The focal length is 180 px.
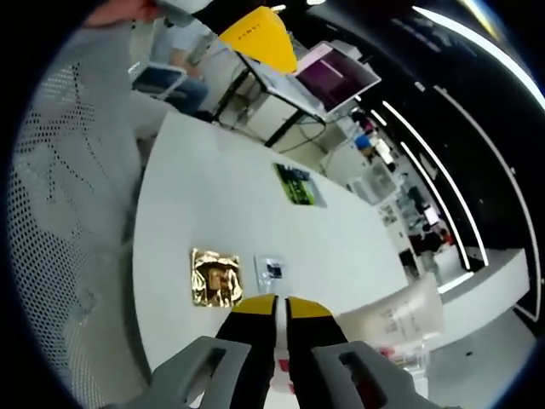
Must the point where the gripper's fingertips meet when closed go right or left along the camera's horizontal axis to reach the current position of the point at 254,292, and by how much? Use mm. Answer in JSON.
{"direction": "left", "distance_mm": 49}

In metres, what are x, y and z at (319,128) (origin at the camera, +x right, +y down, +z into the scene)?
(0.715, -1.680, 3.257)

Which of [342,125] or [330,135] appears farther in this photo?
[330,135]

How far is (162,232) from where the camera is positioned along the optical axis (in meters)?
0.17

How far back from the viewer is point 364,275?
449 millimetres

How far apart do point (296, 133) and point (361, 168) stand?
1.44 metres

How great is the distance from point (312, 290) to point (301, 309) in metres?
0.21

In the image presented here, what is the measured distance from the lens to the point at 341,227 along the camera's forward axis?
493mm

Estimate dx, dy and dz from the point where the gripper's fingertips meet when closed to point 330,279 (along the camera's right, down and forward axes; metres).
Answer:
(0.082, 0.076, 0.206)

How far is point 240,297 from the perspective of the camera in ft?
0.64

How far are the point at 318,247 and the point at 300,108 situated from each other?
1.246 feet

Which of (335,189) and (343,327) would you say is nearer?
(343,327)

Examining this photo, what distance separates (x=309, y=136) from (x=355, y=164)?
1.31 metres

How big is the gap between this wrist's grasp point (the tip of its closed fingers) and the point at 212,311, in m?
0.11

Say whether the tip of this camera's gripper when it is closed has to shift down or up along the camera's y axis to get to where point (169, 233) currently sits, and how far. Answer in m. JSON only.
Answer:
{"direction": "up", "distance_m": 0.033}

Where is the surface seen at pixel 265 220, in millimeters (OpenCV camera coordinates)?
(-30, 12, 295)

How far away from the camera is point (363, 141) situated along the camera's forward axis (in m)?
2.61

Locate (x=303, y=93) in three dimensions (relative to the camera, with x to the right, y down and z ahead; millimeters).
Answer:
(68, -412, 522)

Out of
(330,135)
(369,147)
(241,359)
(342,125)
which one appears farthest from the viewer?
(330,135)

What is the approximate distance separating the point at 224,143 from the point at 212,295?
280 millimetres

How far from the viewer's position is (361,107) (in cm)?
414.6

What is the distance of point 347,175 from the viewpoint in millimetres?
2642

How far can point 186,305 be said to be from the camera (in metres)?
0.15

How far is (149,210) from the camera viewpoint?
0.17m

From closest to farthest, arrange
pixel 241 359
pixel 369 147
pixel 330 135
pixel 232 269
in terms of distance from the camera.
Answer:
pixel 241 359
pixel 232 269
pixel 369 147
pixel 330 135

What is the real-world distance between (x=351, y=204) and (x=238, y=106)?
187.9 centimetres

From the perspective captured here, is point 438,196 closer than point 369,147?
No
